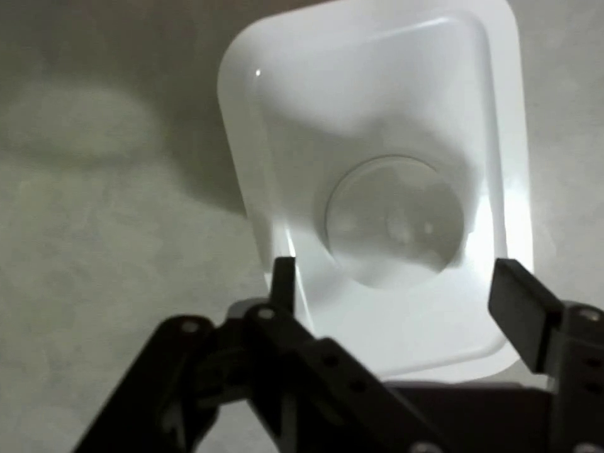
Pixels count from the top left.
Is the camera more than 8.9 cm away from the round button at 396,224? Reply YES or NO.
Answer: YES
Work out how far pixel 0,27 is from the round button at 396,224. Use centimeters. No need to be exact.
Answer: 30
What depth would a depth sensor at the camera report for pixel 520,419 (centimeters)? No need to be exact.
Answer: 9
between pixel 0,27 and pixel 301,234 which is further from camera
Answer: pixel 0,27
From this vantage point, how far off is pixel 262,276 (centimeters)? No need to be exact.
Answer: 36
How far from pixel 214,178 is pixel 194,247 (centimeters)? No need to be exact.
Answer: 6
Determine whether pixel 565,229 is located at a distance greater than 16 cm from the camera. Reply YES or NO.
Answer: YES
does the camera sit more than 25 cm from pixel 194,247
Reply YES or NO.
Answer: YES
